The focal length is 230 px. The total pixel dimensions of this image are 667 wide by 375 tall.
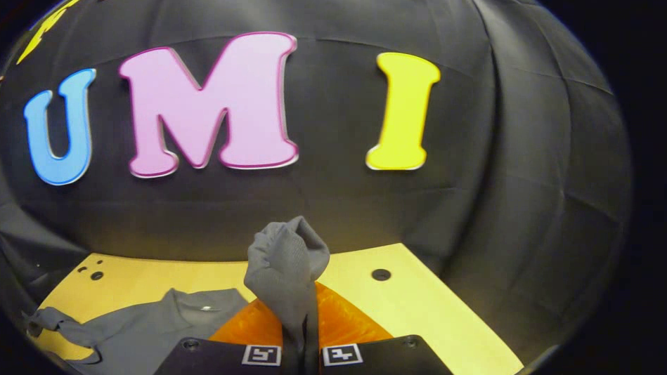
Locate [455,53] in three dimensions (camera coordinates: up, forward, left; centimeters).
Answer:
(39.1, 42.2, -34.4)

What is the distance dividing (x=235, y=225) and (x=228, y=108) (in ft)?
0.97

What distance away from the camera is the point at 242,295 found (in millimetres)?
415

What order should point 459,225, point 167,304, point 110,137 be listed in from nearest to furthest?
point 110,137 → point 167,304 → point 459,225

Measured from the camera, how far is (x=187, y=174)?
1.219 ft

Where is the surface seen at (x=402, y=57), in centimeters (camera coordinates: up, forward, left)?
(31.1, 39.3, -16.2)

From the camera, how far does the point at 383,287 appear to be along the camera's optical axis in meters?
0.49

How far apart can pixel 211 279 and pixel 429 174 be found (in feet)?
2.10

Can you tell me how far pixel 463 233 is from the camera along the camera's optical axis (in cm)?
64.7

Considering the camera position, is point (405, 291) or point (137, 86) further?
point (405, 291)

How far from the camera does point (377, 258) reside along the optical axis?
611mm

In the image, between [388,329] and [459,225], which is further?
[459,225]

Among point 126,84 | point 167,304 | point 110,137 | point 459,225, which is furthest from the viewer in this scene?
point 459,225

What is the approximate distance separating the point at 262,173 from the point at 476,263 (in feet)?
2.27

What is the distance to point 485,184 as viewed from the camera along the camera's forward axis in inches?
23.78

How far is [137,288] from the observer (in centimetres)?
35.2

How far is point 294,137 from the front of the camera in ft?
1.34

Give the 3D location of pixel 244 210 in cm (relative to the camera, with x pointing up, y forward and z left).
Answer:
(-5.7, 45.8, 19.2)

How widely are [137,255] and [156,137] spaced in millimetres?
445

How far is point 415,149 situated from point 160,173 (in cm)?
55.7

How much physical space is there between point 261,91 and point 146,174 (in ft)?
0.98

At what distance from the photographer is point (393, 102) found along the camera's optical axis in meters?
0.43

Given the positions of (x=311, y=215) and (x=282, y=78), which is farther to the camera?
(x=311, y=215)
